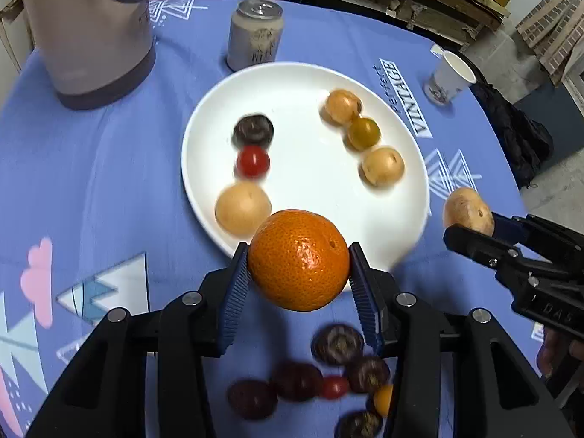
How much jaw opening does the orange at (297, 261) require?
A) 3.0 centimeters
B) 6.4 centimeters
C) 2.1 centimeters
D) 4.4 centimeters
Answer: D
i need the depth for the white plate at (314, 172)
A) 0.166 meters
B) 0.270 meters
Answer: B
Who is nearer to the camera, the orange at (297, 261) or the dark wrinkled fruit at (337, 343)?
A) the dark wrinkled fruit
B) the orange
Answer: B
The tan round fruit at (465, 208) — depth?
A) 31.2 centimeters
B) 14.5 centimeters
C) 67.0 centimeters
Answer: B
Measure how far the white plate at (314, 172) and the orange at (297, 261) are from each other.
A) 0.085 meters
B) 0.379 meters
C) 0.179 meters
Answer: C
